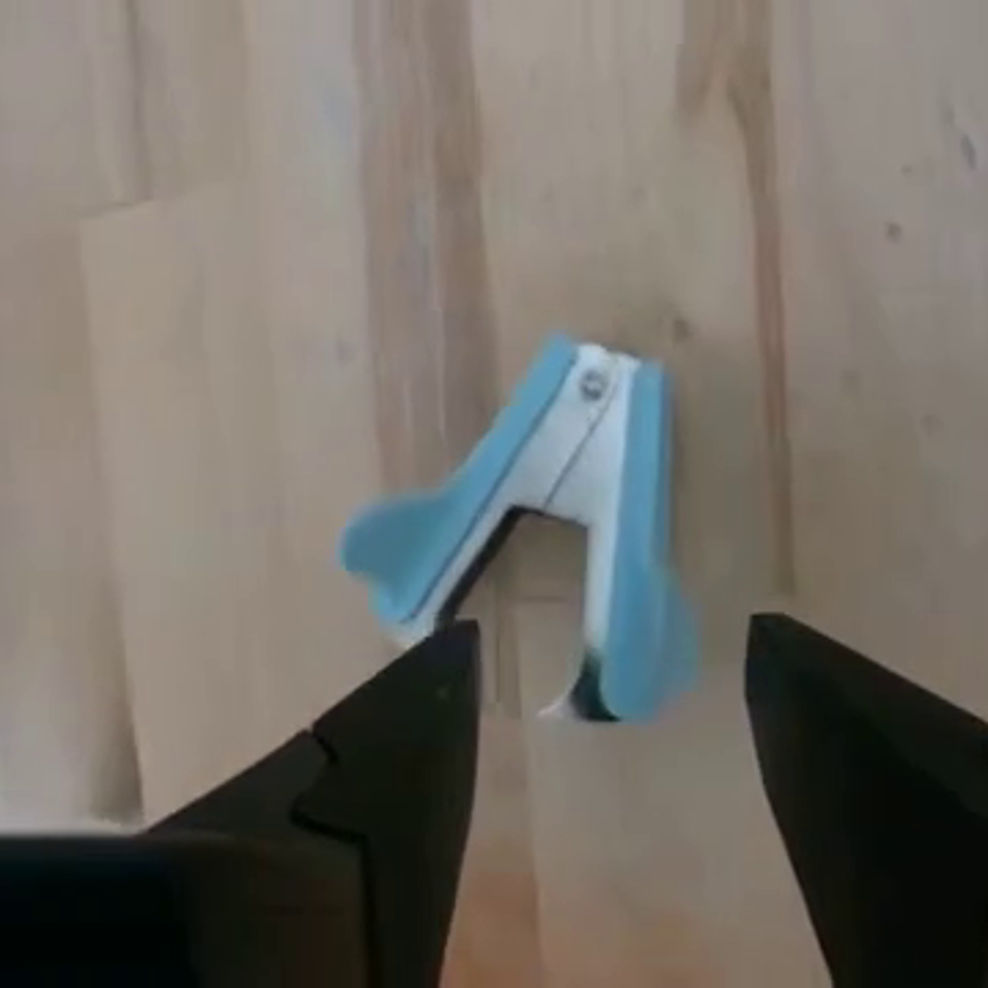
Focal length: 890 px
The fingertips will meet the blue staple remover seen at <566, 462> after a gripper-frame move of 0 inches left, 1 inch up and 1 inch forward.
